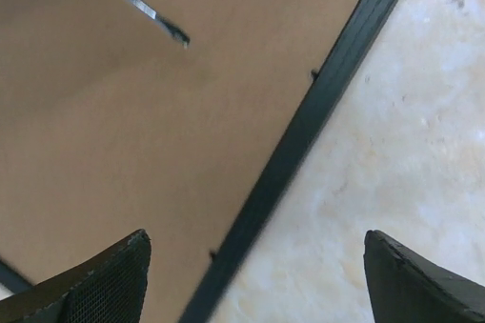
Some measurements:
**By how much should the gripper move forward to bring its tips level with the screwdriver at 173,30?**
6.1 in in the pointing direction.

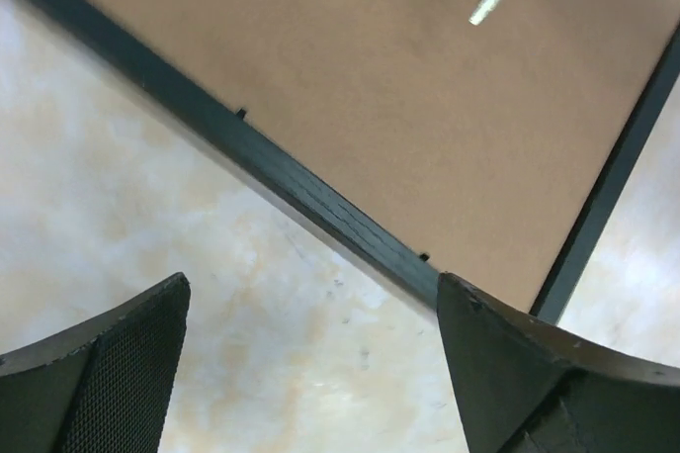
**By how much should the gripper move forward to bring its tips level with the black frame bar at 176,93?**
3.7 in in the pointing direction.

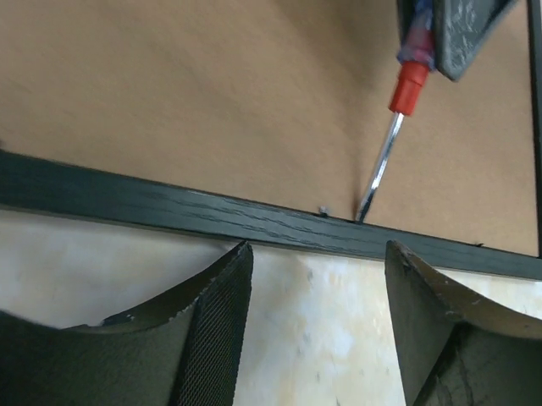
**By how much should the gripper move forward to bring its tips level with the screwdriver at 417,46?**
3.0 in in the pointing direction.

